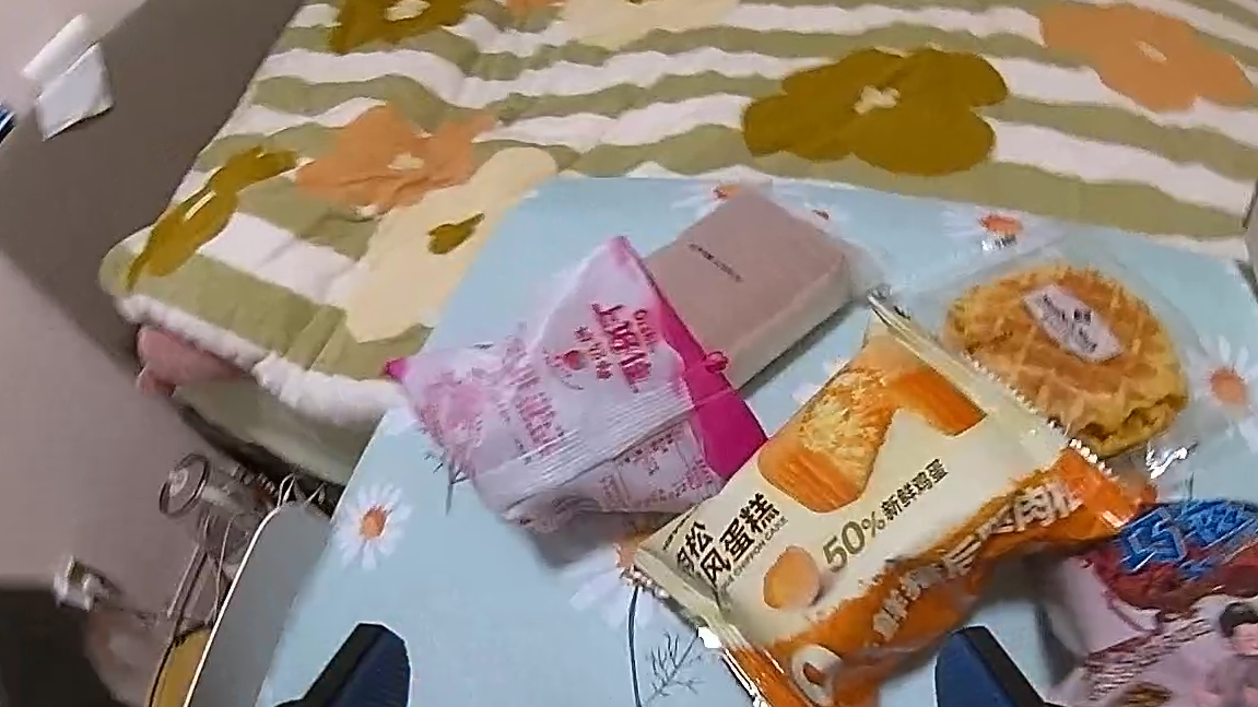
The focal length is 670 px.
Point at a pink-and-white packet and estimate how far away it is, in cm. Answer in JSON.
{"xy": [601, 405], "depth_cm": 19.8}
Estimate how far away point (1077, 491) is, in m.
0.14
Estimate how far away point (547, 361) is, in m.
0.19
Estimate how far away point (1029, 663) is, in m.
0.17
